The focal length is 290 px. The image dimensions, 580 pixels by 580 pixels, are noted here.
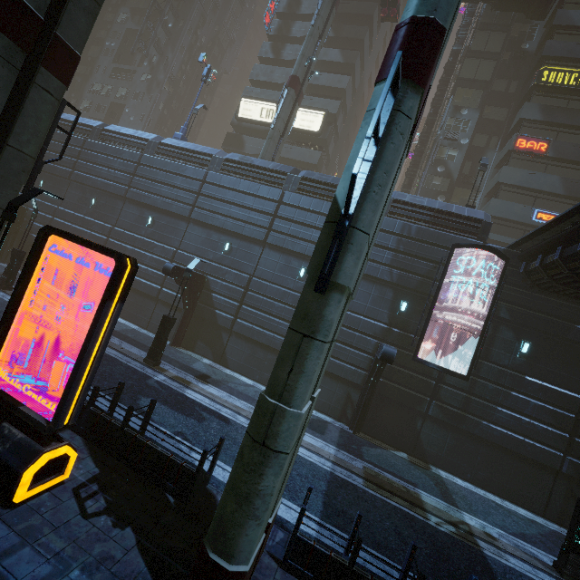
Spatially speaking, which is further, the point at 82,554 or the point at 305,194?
the point at 305,194

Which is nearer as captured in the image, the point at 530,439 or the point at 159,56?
the point at 530,439

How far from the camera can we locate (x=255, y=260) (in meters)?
18.8

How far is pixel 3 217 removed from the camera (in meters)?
7.12

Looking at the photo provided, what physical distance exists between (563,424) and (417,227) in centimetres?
1169

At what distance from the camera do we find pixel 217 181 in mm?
20078

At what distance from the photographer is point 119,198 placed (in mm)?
22219

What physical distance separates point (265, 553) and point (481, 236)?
56.1ft

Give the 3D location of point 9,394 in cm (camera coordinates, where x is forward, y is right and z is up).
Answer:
(597, -577, -215)

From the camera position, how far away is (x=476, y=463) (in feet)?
47.3

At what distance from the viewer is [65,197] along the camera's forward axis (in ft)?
77.4

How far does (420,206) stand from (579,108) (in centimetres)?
2078

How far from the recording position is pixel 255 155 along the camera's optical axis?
33312 mm

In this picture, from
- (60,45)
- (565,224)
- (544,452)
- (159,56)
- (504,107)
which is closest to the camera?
(60,45)

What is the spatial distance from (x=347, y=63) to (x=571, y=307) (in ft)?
106

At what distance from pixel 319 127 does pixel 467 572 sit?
3436 centimetres

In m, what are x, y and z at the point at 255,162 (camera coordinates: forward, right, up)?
(20.33, -2.45, 8.93)

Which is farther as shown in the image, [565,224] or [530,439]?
[530,439]

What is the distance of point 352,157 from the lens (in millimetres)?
4777

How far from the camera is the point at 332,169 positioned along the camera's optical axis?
3769cm

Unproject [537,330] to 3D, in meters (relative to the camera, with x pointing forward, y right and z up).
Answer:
(14.47, 12.37, -2.01)

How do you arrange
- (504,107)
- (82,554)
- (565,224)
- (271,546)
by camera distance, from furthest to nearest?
(504,107)
(565,224)
(271,546)
(82,554)

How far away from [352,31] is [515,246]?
105ft
